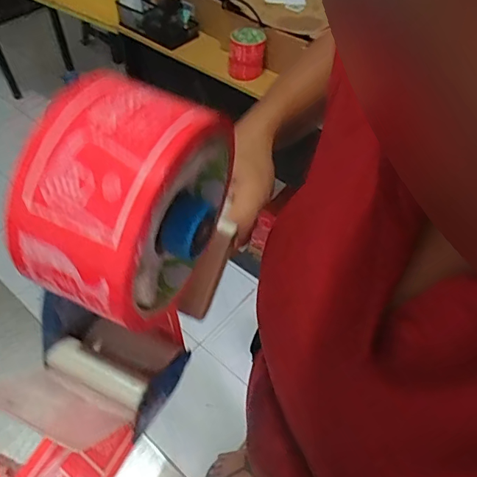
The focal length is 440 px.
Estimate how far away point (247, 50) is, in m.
0.99
